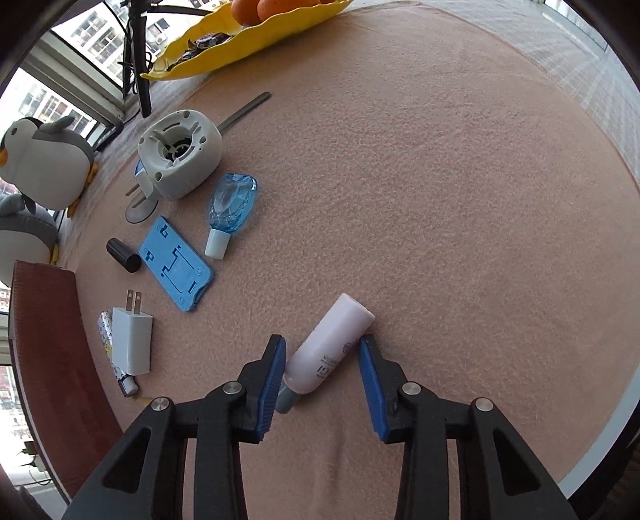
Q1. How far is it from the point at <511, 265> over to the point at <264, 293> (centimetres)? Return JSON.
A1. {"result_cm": 14.7}

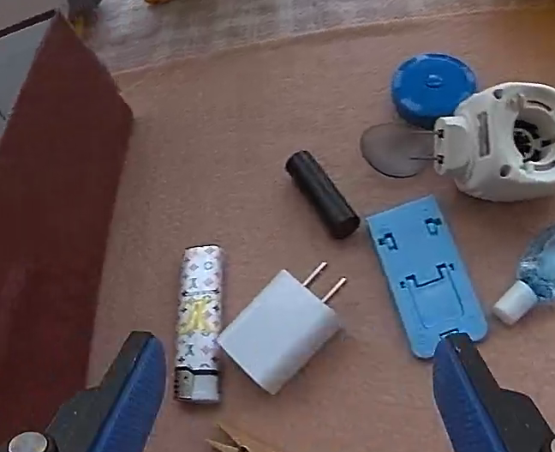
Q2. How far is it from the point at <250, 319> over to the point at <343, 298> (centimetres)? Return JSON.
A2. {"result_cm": 4.8}

